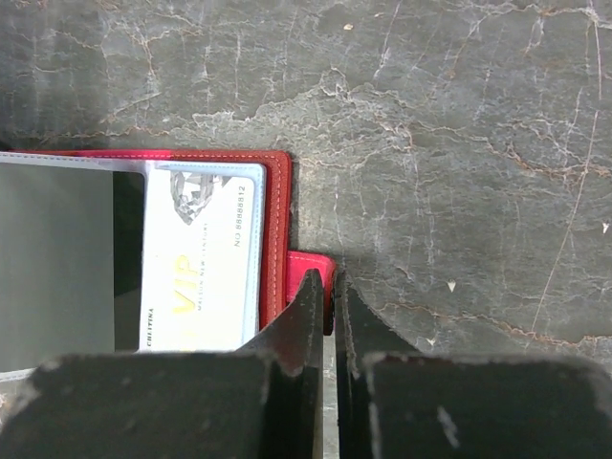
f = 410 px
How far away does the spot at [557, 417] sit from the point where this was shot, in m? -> Roughly 0.030 m.
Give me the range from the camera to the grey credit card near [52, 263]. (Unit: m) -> About 0.160 m from the camera.
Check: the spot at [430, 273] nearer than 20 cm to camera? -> Yes.
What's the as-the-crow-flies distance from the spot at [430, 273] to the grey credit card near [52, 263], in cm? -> About 14.3 cm, straight-line.
